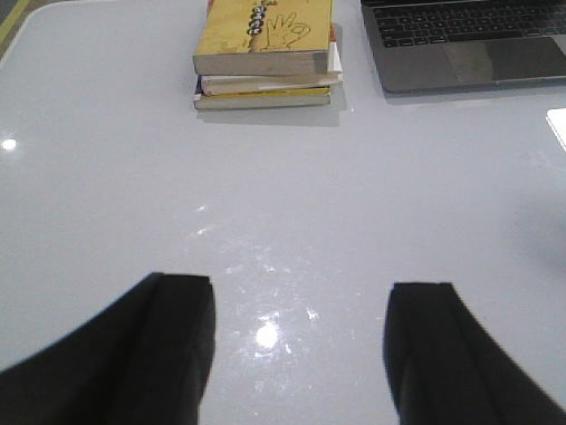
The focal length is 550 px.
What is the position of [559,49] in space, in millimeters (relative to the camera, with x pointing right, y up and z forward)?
(330, 194, 638)

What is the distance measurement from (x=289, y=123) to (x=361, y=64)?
14.1 centimetres

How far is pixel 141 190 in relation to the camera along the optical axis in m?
0.54

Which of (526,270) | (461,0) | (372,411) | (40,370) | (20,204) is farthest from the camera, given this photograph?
(461,0)

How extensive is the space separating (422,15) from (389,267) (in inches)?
16.50

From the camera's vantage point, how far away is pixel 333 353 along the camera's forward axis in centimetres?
40.3

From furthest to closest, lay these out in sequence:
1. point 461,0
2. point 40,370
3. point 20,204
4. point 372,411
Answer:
1. point 461,0
2. point 20,204
3. point 372,411
4. point 40,370

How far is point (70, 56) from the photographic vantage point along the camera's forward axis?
716 millimetres

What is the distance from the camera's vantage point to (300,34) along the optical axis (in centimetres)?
58.9

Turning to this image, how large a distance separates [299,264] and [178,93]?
0.29m

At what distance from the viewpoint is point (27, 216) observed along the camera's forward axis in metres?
0.52

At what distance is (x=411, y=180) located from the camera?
0.52 metres

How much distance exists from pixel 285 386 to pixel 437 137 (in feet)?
1.00

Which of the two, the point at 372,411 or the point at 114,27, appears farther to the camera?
the point at 114,27

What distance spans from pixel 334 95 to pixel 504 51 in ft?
0.70

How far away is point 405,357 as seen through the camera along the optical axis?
9.4 cm

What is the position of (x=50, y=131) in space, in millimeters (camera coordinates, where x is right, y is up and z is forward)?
(-253, 89, 609)

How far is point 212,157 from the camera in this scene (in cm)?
56.1

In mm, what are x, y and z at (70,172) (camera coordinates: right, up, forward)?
(-213, 41, 560)

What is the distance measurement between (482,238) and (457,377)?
0.41 metres

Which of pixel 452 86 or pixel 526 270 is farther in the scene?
pixel 452 86

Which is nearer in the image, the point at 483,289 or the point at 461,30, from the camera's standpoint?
the point at 483,289

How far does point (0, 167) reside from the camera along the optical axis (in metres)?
0.57
